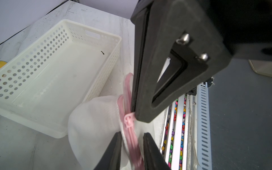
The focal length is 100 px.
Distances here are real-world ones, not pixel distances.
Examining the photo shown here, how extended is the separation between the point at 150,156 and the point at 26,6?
2.384ft

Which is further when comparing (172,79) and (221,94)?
(221,94)

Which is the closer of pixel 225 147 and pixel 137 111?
pixel 137 111

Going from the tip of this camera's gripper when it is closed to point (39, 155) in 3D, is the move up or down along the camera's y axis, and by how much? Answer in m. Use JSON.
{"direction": "down", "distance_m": 0.122}

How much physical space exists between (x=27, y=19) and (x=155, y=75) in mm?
703

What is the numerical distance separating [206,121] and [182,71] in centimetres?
34.9

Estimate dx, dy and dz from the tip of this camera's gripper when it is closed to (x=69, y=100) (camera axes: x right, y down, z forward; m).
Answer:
(-0.212, 0.002, 0.221)

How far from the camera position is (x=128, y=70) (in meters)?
0.398

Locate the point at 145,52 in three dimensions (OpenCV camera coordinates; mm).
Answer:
(8, -19, 63)

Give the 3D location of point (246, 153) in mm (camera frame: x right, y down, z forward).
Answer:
(349, 201, 294)

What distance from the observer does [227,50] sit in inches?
2.55

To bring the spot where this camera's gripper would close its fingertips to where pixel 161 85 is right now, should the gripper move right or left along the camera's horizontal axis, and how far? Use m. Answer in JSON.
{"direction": "right", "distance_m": 0.026}

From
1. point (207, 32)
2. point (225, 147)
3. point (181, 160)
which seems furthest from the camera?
point (225, 147)

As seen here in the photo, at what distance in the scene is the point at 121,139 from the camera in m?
0.088

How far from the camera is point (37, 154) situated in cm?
24.6

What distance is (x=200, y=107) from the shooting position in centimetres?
35.2

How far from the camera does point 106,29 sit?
0.509 metres

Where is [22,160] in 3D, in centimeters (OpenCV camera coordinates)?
(-27.9, 18.0, 23.7)

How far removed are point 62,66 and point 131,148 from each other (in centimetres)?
41.5

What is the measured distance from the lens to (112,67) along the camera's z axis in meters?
0.367

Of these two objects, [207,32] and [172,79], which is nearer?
[207,32]

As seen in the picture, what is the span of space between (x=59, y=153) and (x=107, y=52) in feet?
1.176

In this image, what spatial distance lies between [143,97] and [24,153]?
371 millimetres

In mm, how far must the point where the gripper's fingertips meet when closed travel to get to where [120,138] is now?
15

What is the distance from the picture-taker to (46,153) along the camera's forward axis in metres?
0.249

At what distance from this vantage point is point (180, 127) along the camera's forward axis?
0.316 m

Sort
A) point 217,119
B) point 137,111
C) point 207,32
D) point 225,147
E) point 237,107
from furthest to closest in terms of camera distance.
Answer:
point 237,107, point 217,119, point 225,147, point 137,111, point 207,32
